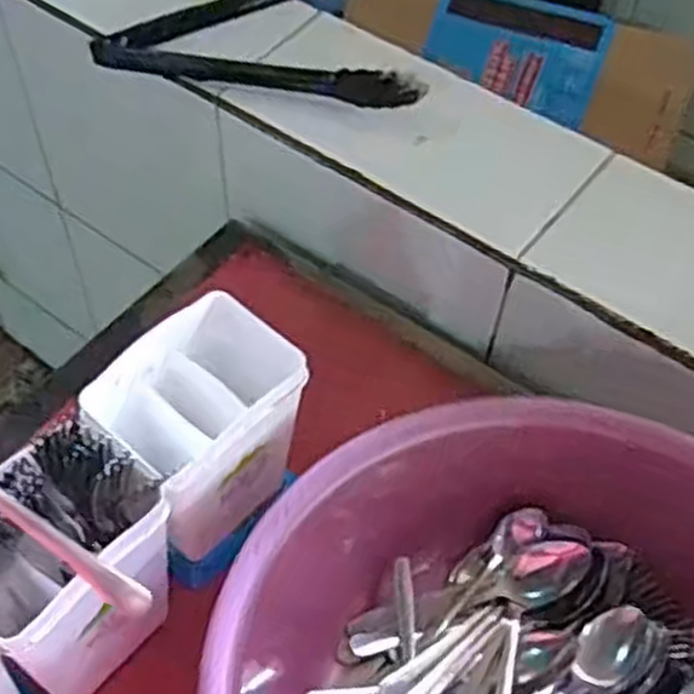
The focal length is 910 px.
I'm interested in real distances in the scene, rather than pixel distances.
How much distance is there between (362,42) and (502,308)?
0.295 meters

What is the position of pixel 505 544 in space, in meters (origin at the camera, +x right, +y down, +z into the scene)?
(0.107, 0.136, 0.615)

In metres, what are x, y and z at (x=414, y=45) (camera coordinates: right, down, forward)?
(0.101, -0.461, 1.494)

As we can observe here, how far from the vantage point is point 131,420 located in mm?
578

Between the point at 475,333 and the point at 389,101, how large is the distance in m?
0.206

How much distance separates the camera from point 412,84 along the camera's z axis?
0.781 metres

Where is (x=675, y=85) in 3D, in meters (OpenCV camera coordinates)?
(0.470, -0.369, 1.407)

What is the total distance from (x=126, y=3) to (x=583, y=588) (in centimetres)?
68.3

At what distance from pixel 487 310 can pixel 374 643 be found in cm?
29.7

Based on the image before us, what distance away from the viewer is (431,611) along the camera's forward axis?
2.031 ft

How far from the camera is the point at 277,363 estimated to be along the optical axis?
579 mm

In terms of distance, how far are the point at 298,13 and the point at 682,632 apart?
0.626 m

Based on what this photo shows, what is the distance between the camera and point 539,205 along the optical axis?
74.7 cm

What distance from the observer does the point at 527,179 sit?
76.6cm

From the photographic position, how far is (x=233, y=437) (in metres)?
0.539

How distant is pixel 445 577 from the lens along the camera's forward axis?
25.24 inches

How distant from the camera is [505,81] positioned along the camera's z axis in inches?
57.95

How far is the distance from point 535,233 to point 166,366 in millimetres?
313
